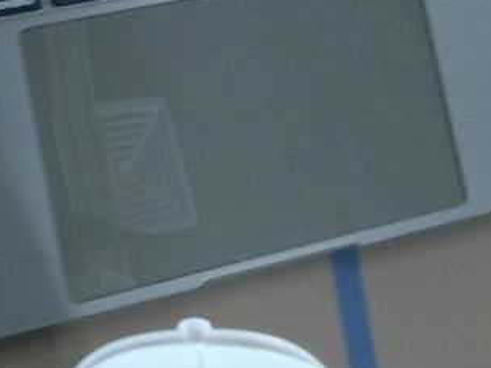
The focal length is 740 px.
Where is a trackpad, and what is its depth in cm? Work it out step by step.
Location: (220, 129)
Opposite edges: (47, 166), (438, 82)
Size in pixels = sqrt((438 - 47)^2 + (166 - 82)^2) = 400 px
Physical size: about 13.5 cm
Distance = focal length * physical size / size in pixels = 740 * 13.5 / 400 = 25.0 cm
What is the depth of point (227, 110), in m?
0.240
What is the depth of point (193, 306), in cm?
23.8
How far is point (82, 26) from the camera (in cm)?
23.4
